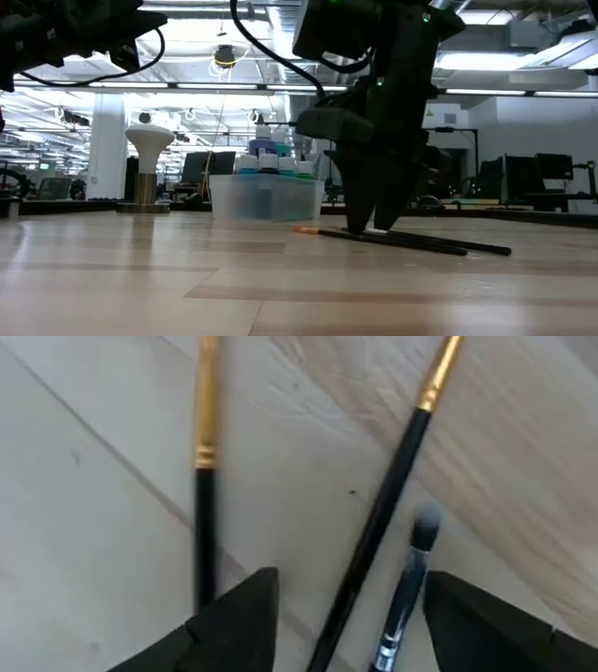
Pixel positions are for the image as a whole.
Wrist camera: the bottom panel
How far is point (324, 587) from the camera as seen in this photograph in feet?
0.358

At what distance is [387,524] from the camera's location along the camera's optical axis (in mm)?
105

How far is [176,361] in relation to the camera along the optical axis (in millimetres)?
106

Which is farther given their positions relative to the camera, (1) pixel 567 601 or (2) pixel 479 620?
(1) pixel 567 601

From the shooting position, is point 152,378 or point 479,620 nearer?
point 479,620

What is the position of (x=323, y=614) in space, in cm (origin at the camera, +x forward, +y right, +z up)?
(11.0, 0.6, -2.6)

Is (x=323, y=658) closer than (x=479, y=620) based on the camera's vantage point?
No

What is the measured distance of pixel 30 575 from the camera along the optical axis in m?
0.115

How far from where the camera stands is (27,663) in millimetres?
118

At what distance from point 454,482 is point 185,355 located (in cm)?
6.7

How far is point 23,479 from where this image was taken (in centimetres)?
11.3

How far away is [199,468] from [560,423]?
3.21 inches

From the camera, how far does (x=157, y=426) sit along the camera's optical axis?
10.8 centimetres

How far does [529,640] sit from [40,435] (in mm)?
111

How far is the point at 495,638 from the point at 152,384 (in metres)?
0.088

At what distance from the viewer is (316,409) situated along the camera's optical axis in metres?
0.104

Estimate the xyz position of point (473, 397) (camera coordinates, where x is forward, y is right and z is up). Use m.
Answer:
(0.101, 0.038, 0.023)
